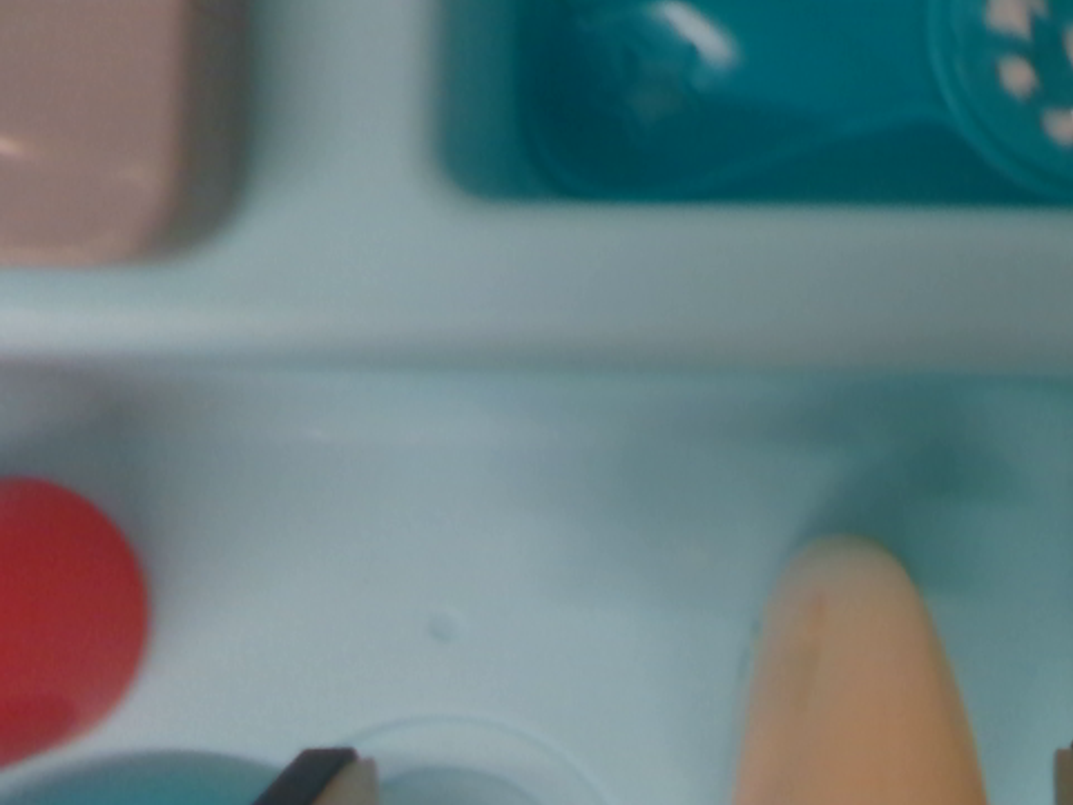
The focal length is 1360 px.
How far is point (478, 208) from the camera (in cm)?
14.0
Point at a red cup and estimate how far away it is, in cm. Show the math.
Position in the image: (72, 576)
Endpoints: (74, 493), (74, 734)
Size in pixels = 734 − 493 = 241 px
Physical size ≈ 3.3 cm
Depth = focal length × physical size / size in pixels = 1360 × 3.3 / 241 = 18.6 cm
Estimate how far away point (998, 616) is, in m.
0.201
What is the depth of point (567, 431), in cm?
20.1
